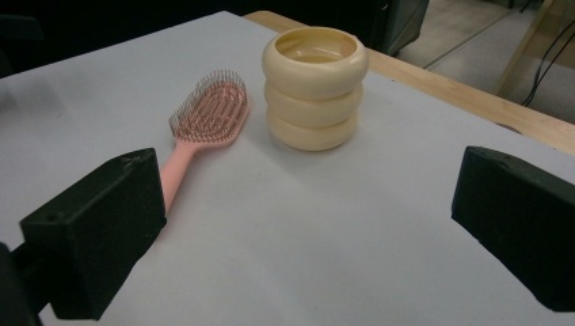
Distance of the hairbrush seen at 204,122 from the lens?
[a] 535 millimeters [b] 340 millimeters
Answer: [b] 340 millimeters
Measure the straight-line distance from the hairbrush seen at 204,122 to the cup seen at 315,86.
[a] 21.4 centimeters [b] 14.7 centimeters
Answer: [b] 14.7 centimeters
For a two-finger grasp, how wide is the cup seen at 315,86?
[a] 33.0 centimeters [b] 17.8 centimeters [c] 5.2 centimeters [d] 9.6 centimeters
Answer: [d] 9.6 centimeters
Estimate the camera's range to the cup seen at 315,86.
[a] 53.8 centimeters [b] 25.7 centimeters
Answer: [b] 25.7 centimeters
